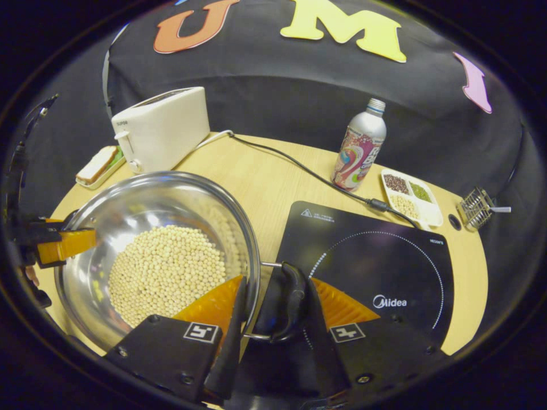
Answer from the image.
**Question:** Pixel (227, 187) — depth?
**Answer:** Maybe 32.0 cm.

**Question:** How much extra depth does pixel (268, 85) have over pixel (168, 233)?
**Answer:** Looks like 19.1 cm.

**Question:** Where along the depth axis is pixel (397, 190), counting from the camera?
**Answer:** That's 32.7 cm.

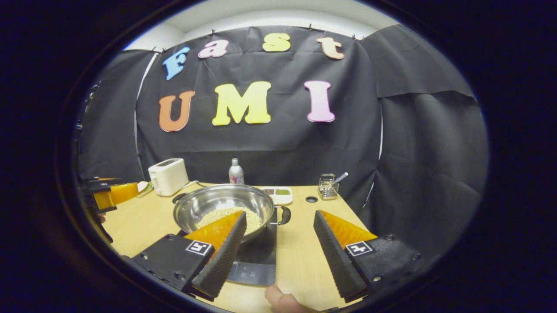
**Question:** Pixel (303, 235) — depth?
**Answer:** Maybe 34.2 cm.

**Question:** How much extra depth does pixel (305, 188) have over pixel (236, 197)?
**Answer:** Looks like 27.4 cm.

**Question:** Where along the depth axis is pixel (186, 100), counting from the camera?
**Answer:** That's 68.7 cm.

